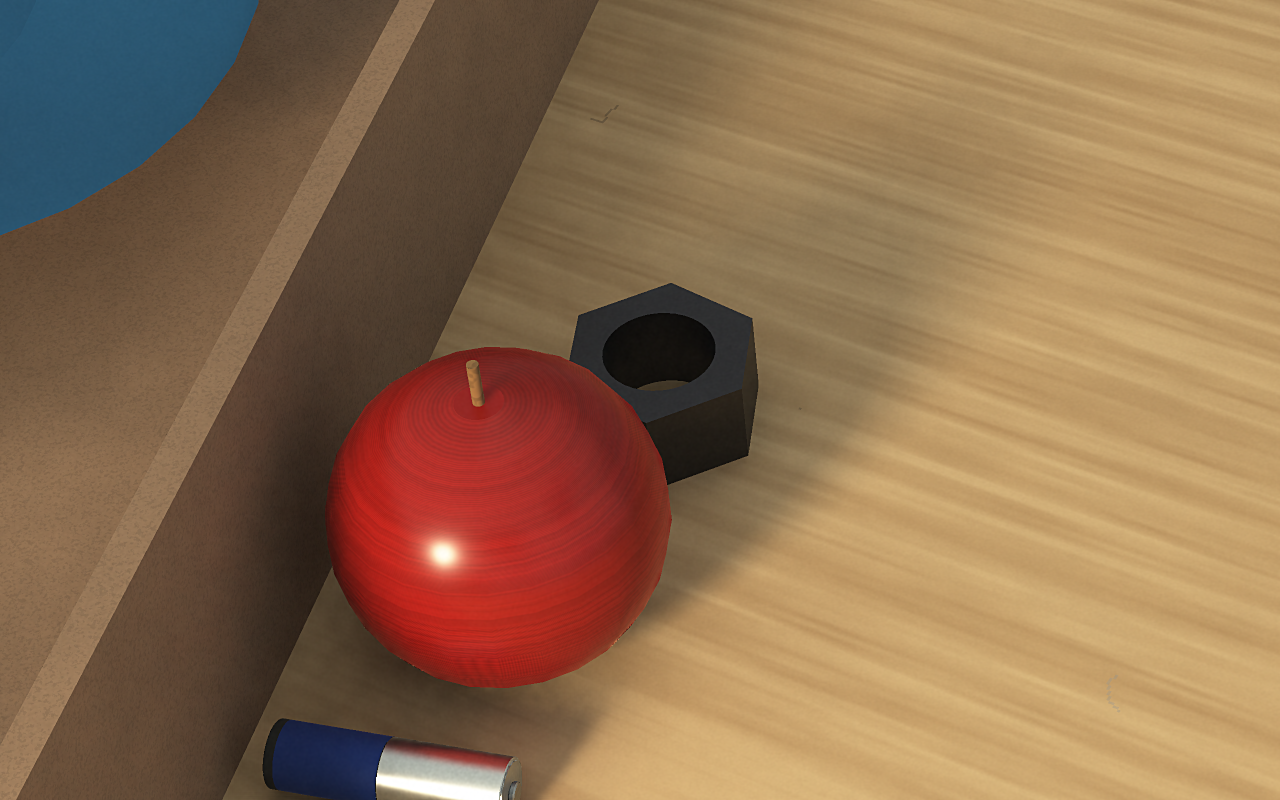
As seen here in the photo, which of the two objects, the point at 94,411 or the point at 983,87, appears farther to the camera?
the point at 983,87

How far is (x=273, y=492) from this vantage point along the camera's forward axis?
2.293 feet

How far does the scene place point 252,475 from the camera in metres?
0.69

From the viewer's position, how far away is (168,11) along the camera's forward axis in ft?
2.68

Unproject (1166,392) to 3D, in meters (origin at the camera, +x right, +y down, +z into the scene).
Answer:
(0.115, -0.002, 0.753)

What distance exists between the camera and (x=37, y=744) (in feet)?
2.00

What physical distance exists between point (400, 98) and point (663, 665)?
0.14m

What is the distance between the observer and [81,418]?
2.541 ft

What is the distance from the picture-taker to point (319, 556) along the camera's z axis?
73.0cm

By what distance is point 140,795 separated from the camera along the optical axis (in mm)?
652

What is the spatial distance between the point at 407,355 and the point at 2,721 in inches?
4.88

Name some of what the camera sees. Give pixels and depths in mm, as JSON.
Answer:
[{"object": "battery", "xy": [382, 766], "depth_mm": 678}]

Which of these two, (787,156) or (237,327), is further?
(787,156)

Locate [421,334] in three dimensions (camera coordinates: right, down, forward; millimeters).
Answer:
(-49, -15, 775)

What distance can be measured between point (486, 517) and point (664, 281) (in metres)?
0.14

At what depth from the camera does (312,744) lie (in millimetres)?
683

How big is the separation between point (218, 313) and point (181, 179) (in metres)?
0.05

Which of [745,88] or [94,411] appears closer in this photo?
[94,411]
